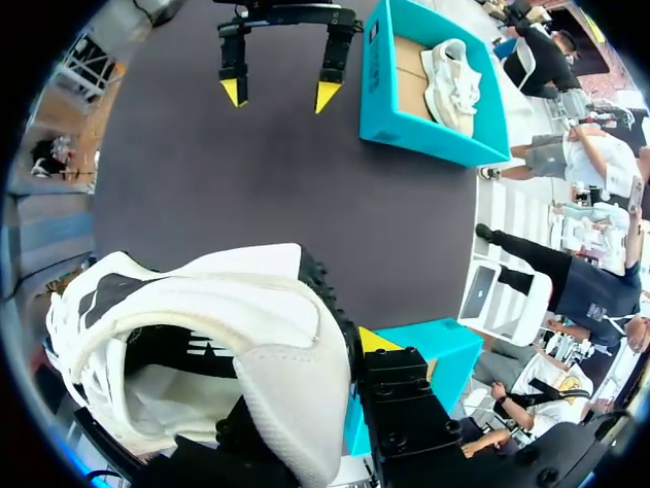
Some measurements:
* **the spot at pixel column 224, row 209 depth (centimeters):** 36.5
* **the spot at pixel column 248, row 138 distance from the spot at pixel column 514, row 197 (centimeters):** 230.7
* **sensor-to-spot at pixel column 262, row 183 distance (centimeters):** 37.1
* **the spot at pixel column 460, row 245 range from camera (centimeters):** 47.2
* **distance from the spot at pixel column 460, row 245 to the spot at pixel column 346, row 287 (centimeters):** 31.4
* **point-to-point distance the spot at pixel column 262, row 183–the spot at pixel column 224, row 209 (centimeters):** 8.5
